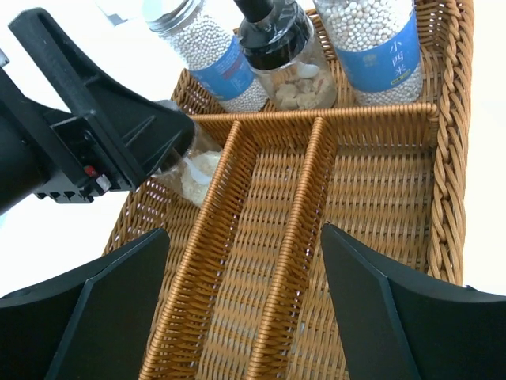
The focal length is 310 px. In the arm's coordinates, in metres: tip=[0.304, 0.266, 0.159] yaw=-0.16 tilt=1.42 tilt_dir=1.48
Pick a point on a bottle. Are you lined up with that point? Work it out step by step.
Bottle: at (281, 49)
Going straight down, the gripper lands at: (322, 289)
Gap right in the picture ≈ 0.019 m, after correcting for the viewing angle (in raw pixels, the point is left of the landing spot)
Gap up in the picture ≈ 0.160 m
Picture right, in the arm's axes = (cos(yaw), sin(yaw)) = (cos(-0.16), sin(-0.16)) = (0.987, -0.159)
Picture up, in the arm's axes = (-sin(yaw), cos(yaw)) = (0.159, 0.987)
Move = gap right × picture right + gap up × picture up = 0.019 × (0.987, -0.159) + 0.160 × (0.159, 0.987) = (0.044, 0.155) m
New position = tip + move = (0.304, 0.266) + (0.044, 0.155) = (0.348, 0.421) m
Distance to move = √(0.044² + 0.155²) = 0.161 m
Lined up (within 0.02 m)? 0.161 ≥ 0.02, so no
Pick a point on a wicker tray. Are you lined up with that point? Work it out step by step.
Wicker tray: at (245, 309)
Going straight down, the gripper lands at: (322, 289)
Gap right in the picture ≈ -0.073 m
Gap up in the picture ≈ -0.008 m
Picture right, in the arm's axes = (cos(yaw), sin(yaw)) = (cos(-0.16), sin(-0.16)) = (0.987, -0.159)
Picture up, in the arm's axes = (-sin(yaw), cos(yaw)) = (0.159, 0.987)
Move = gap right × picture right + gap up × picture up = -0.073 × (0.987, -0.159) + (-0.008) × (0.159, 0.987) = (-0.073, 0.004) m
New position = tip + move = (0.304, 0.266) + (-0.073, 0.004) = (0.231, 0.270) m
Distance to move = √((-0.073)² + 0.004²) = 0.073 m
Lined up (within 0.02 m)? 0.073 ≥ 0.02, so no
